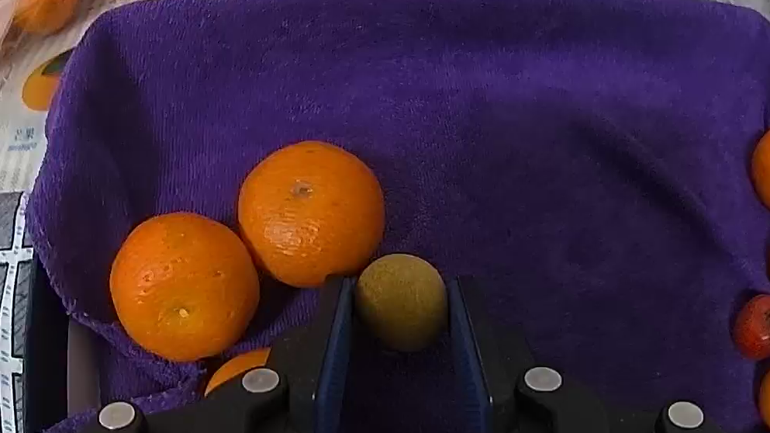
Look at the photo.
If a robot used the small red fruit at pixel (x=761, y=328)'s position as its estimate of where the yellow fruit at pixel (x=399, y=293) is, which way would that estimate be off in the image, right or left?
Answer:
Right
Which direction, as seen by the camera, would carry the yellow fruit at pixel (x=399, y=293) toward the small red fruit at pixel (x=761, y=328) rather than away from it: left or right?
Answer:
Right
